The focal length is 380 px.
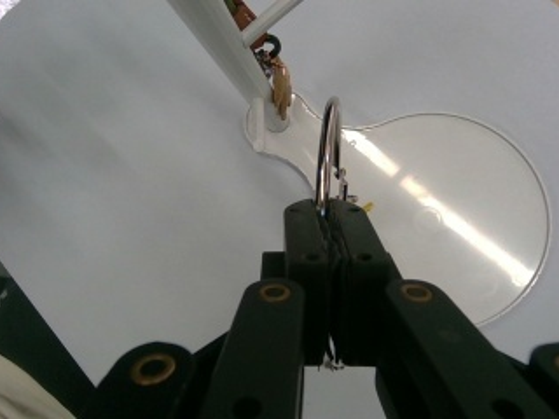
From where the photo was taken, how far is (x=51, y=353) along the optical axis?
42.5 cm

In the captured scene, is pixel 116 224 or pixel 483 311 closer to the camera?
pixel 483 311

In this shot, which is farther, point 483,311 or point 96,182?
point 96,182

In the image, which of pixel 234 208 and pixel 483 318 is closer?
pixel 483 318

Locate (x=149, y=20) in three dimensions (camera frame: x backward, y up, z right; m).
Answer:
(-0.368, 0.183, -0.125)

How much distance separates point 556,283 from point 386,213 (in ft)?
0.434

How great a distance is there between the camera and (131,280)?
34.9cm

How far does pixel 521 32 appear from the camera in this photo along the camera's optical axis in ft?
0.963

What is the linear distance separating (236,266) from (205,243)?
3.5 centimetres

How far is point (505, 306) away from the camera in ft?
0.886

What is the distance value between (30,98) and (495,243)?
45.0cm

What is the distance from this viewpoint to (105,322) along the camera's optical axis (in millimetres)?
351

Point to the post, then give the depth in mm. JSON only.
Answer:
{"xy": [217, 48], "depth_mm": 191}

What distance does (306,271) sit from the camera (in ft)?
0.261

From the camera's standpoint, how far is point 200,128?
1.137 ft

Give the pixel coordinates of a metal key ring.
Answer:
[327,152]

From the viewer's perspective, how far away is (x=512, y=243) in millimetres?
273

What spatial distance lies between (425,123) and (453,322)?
26.6 centimetres

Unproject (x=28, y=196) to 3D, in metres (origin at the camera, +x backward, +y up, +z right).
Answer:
(-0.381, 0.013, -0.248)
